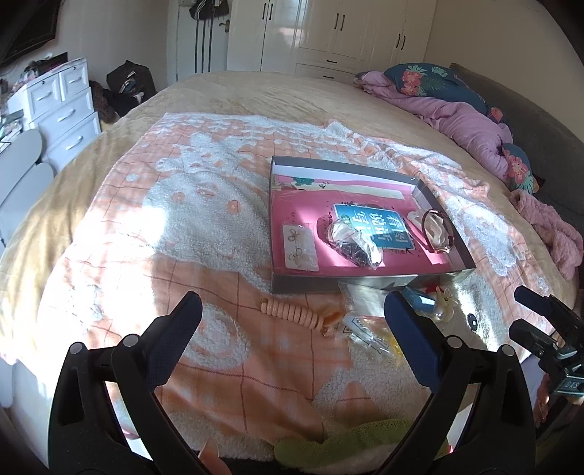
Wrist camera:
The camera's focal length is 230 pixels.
Operator: So how far away from us is pixel (120, 238) in this picture in inches? Format: JSON
Robot: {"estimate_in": 9.4}
Operator: Is the camera closer to pixel (304, 146) than to pixel (359, 417)? Format: JSON
Robot: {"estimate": false}
Operator: Between pixel (150, 195) and pixel (147, 82), how far is it in inches? Format: JSON
Robot: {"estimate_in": 78.9}
Operator: Which one is more in the foreground, pixel (150, 195) or pixel (147, 82)? Format: JSON
Robot: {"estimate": "pixel (150, 195)"}
Operator: How far is pixel (386, 289) from pixel (359, 417) in inches? Format: JSON
Robot: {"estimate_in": 5.9}
Operator: For this image, determine the depth of pixel (303, 289). Report lengths in inches. Format: JSON
Robot: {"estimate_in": 9.0}
